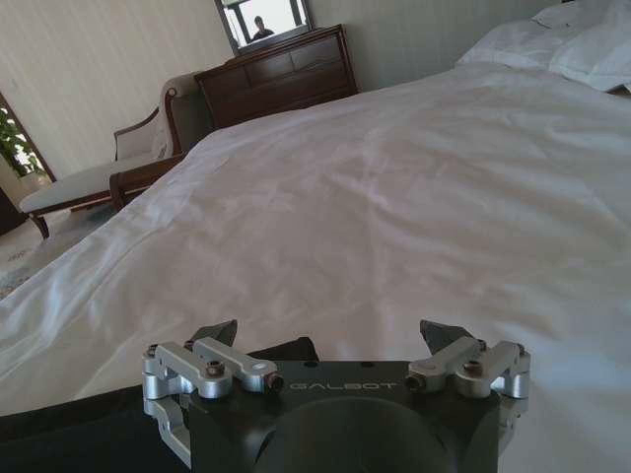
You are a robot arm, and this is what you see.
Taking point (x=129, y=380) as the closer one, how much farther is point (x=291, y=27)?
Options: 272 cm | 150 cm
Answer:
272 cm
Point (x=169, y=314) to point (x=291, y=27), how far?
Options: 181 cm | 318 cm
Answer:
318 cm
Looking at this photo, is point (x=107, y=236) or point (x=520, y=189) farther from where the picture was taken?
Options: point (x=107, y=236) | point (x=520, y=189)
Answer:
point (x=107, y=236)
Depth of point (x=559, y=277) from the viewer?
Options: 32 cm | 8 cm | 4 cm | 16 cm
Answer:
32 cm
